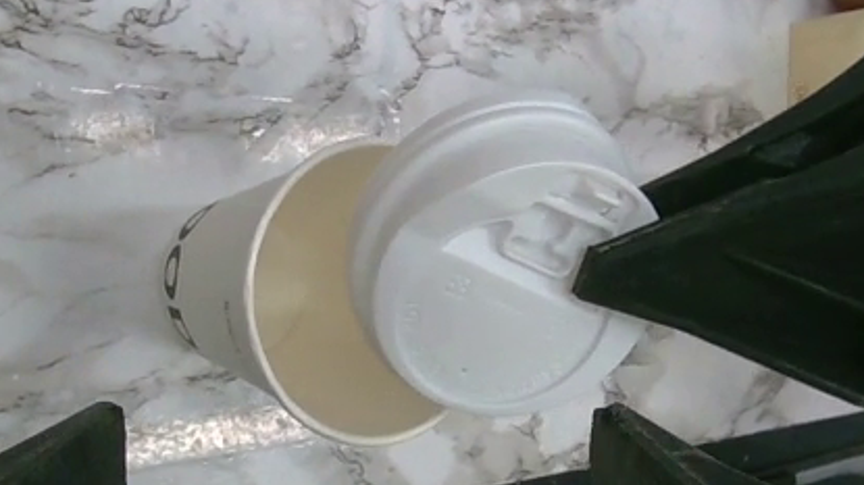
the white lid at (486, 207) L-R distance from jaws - Right 2.8 centimeters
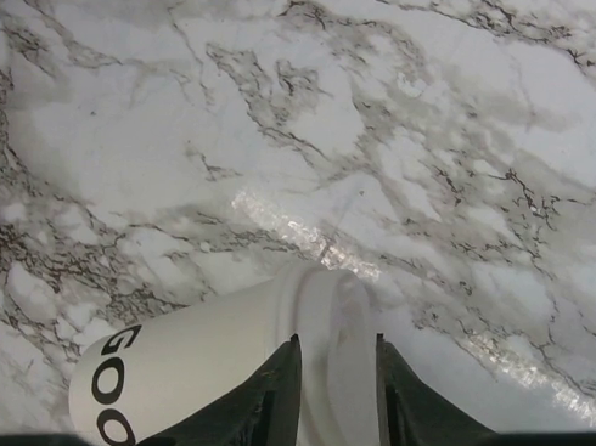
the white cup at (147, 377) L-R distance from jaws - Left 7.4 centimeters
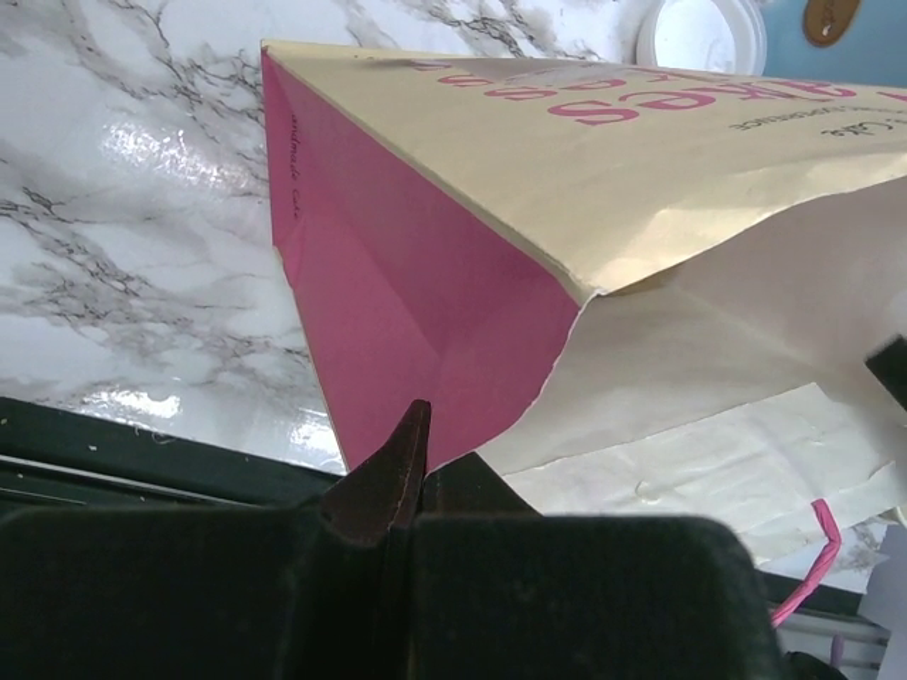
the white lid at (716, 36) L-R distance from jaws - Right 19.6 centimeters
